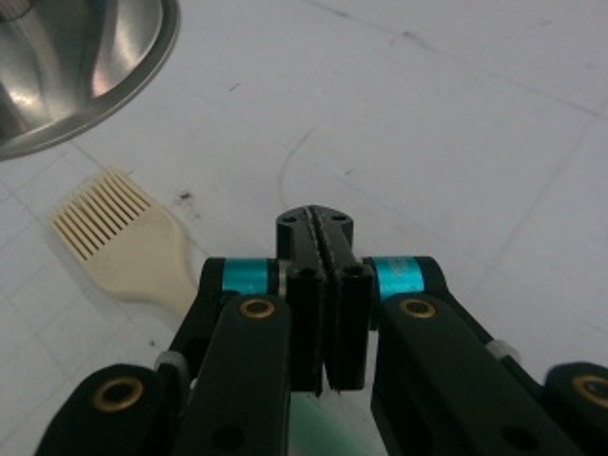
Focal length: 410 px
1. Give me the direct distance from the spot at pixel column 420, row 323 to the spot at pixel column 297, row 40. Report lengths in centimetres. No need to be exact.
16 centimetres
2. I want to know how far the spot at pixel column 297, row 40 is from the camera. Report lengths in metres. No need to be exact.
0.19 metres
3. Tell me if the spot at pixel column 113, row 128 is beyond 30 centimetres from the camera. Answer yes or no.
No
